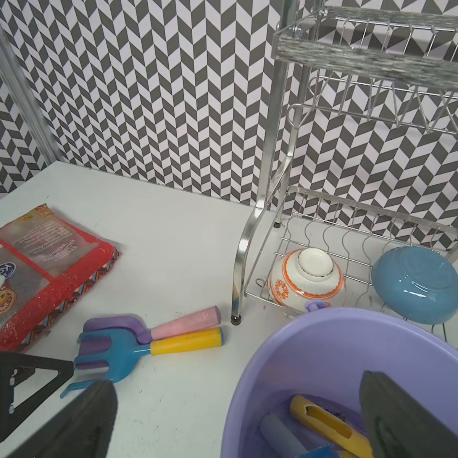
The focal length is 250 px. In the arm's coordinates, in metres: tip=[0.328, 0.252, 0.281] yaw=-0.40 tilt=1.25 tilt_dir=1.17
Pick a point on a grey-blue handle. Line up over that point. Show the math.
Grey-blue handle: pixel (275, 432)
Spot straight below the gripper: (221, 438)
Offset right in the image ≈ 0.061 m
Offset up in the image ≈ 0.028 m
Image right, in the arm's axes = (cos(yaw), sin(yaw)) = (cos(-0.40), sin(-0.40)) = (0.921, -0.389)
Image up, in the arm's axes = (-sin(yaw), cos(yaw)) = (0.389, 0.921)
Move = offset right · image right + offset up · image up = 0.061 · (0.921, -0.389) + 0.028 · (0.389, 0.921) = (0.067, 0.002) m
Target = tip + move = (0.328, 0.252) + (0.067, 0.002) = (0.395, 0.254) m
Distance to move = √(0.067² + 0.002²) = 0.067 m
Lined up before the move (within 0.02 m)? 0.067 ≥ 0.02, so no
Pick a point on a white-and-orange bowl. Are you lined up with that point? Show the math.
White-and-orange bowl: pixel (308, 277)
Spot straight below the gripper: (221, 438)
Offset right in the image ≈ 0.112 m
Offset up in the image ≈ 0.171 m
Image right, in the arm's axes = (cos(yaw), sin(yaw)) = (cos(-0.40), sin(-0.40)) = (0.921, -0.389)
Image up, in the arm's axes = (-sin(yaw), cos(yaw)) = (0.389, 0.921)
Move = offset right · image right + offset up · image up = 0.112 · (0.921, -0.389) + 0.171 · (0.389, 0.921) = (0.170, 0.114) m
Target = tip + move = (0.328, 0.252) + (0.170, 0.114) = (0.498, 0.366) m
Distance to move = √(0.170² + 0.114²) = 0.205 m
Lined up (within 0.02 m)? 0.205 ≥ 0.02, so no
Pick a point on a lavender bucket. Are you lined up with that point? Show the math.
Lavender bucket: pixel (332, 345)
Spot straight below the gripper: (221, 438)
Offset right in the image ≈ 0.097 m
Offset up in the image ≈ 0.067 m
Image right, in the arm's axes = (cos(yaw), sin(yaw)) = (cos(-0.40), sin(-0.40)) = (0.921, -0.389)
Image up, in the arm's axes = (-sin(yaw), cos(yaw)) = (0.389, 0.921)
Move = offset right · image right + offset up · image up = 0.097 · (0.921, -0.389) + 0.067 · (0.389, 0.921) = (0.115, 0.024) m
Target = tip + move = (0.328, 0.252) + (0.115, 0.024) = (0.443, 0.276) m
Distance to move = √(0.115² + 0.024²) = 0.117 m
Lined up (within 0.02 m)? 0.117 ≥ 0.02, so no
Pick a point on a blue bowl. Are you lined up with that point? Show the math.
Blue bowl: pixel (416, 283)
Spot straight below the gripper: (221, 438)
Offset right in the image ≈ 0.261 m
Offset up in the image ≈ 0.174 m
Image right, in the arm's axes = (cos(yaw), sin(yaw)) = (cos(-0.40), sin(-0.40)) = (0.921, -0.389)
Image up, in the arm's axes = (-sin(yaw), cos(yaw)) = (0.389, 0.921)
Move = offset right · image right + offset up · image up = 0.261 · (0.921, -0.389) + 0.174 · (0.389, 0.921) = (0.308, 0.059) m
Target = tip + move = (0.328, 0.252) + (0.308, 0.059) = (0.636, 0.311) m
Distance to move = √(0.308² + 0.059²) = 0.314 m
Lined up (within 0.02 m)? 0.314 ≥ 0.02, so no
